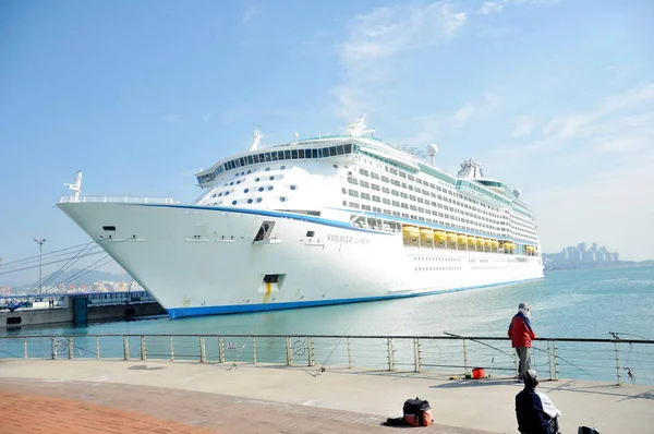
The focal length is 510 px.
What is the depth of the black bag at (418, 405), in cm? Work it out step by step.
Opposite edges: (402, 410), (430, 405)
Real size ≈ 35.5 cm
Apparent size = √((430 − 402)² + (410 − 405)²) = 28 px
Distance from the camera = focal length × real size ÷ apparent size = 510 × 35.5 ÷ 28 = 646.6 cm
